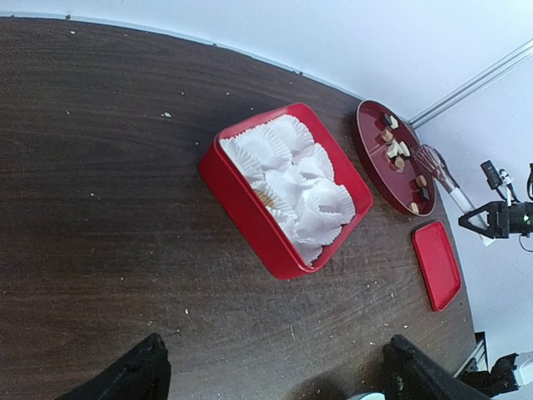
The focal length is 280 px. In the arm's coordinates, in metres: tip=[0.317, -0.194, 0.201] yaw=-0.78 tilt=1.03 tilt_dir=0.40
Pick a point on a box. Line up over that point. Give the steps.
Box: pixel (241, 208)
Where the gripper would land: (169, 342)
Gap right in the picture ~ 0.053 m
Gap up in the picture ~ 0.144 m
Picture right, in the arm's axes = (cos(yaw), sin(yaw)) = (cos(-0.78), sin(-0.78)) = (0.711, -0.703)
Picture up, in the arm's axes = (-sin(yaw), cos(yaw)) = (0.703, 0.711)
Move = gap right * picture right + gap up * picture up = 0.053 * (0.711, -0.703) + 0.144 * (0.703, 0.711) = (0.139, 0.065) m
Target = tip + move = (0.317, -0.194) + (0.139, 0.065) = (0.456, -0.129) m
Distance to move = sqrt(0.139**2 + 0.065**2) = 0.153 m
Lined up before moving (within 0.02 m)? 0.153 >= 0.02, so no
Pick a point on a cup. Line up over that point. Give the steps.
Cup: pixel (265, 150)
Where the gripper would land: (169, 342)
Gap right in the picture ~ 0.084 m
Gap up in the picture ~ 0.244 m
Picture right, in the arm's axes = (cos(yaw), sin(yaw)) = (cos(-0.78), sin(-0.78)) = (0.711, -0.703)
Picture up, in the arm's axes = (-sin(yaw), cos(yaw)) = (0.703, 0.711)
Move = gap right * picture right + gap up * picture up = 0.084 * (0.711, -0.703) + 0.244 * (0.703, 0.711) = (0.231, 0.114) m
Target = tip + move = (0.317, -0.194) + (0.231, 0.114) = (0.548, -0.080) m
Distance to move = sqrt(0.231**2 + 0.114**2) = 0.258 m
Lined up before moving (within 0.02 m)? 0.258 >= 0.02, so no
